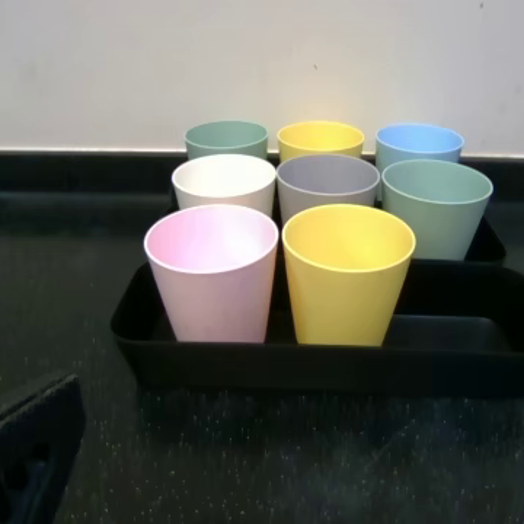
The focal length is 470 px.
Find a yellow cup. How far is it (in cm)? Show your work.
Pixel: (348, 242)
Opposite edges: (345, 344), (350, 205)
Span in pixels = sqrt((350 - 345)^2 + (344 - 205)^2) = 139 px
True span ≈ 8.9 cm
Depth = focal length * true span / span in pixels = 470 * 8.9 / 139 = 30.1 cm
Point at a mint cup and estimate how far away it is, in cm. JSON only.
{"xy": [433, 184], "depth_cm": 39.6}
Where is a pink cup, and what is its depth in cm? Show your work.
Pixel: (210, 245)
Opposite edges: (211, 205), (211, 341)
Span in pixels = 341 - 205 = 136 px
True span ≈ 8.5 cm
Depth = focal length * true span / span in pixels = 470 * 8.5 / 136 = 29.4 cm
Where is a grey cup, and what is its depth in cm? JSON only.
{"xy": [323, 179], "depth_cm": 40.6}
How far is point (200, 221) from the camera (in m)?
0.300
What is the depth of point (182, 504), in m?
0.232
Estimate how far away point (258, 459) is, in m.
0.253
